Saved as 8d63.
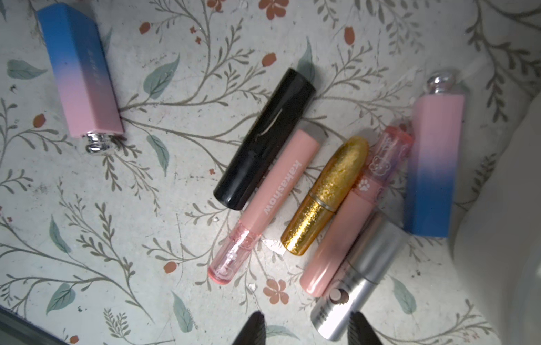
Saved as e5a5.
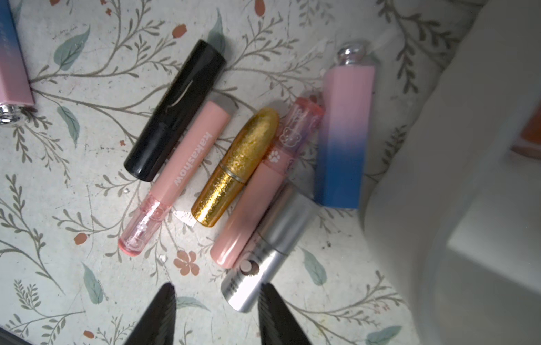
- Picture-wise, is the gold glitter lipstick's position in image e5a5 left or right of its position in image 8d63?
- left
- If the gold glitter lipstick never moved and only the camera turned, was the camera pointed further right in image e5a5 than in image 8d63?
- yes
